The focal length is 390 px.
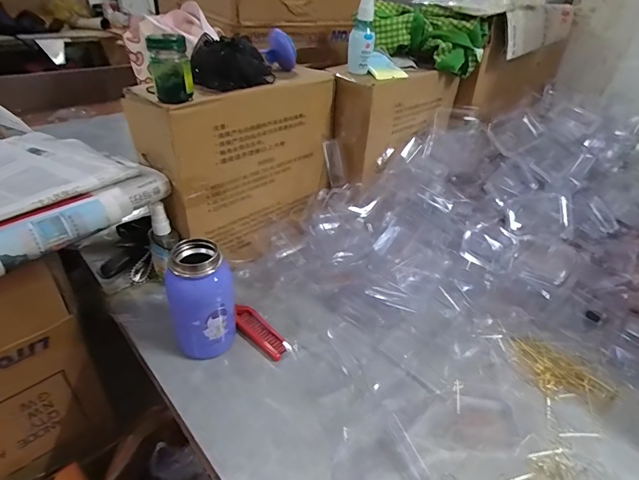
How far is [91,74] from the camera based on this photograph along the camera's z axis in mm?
1248

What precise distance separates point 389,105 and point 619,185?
42.5 centimetres

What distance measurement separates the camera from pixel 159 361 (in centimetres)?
47.9

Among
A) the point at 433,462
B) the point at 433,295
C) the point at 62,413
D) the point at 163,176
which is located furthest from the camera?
the point at 62,413

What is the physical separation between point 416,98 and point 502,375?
46.6 centimetres

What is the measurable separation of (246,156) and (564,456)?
1.728ft

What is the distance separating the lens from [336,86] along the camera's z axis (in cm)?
62.2

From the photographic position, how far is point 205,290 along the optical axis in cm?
42.4

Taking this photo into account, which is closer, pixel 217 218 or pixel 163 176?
pixel 163 176

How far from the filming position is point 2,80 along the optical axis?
1.15 metres

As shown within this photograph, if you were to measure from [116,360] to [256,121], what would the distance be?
2.184ft

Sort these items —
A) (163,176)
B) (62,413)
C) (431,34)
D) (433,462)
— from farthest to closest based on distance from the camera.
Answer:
(431,34)
(62,413)
(163,176)
(433,462)

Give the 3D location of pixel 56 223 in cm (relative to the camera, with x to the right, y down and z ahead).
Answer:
(-28.1, -1.8, 41.2)

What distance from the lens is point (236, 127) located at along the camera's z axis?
515 millimetres

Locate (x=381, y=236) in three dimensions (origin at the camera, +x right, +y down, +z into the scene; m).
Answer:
(0.095, -0.005, 0.597)

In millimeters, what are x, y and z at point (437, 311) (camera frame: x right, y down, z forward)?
(165, 100, 540)

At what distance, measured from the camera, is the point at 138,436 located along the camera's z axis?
24.98 inches

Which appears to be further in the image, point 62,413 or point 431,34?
point 431,34

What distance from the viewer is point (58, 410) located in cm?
60.0

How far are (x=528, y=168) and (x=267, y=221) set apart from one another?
17.96 inches

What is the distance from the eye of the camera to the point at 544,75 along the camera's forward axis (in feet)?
2.91

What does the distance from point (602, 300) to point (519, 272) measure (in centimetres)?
11.4

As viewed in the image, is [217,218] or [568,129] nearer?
[217,218]
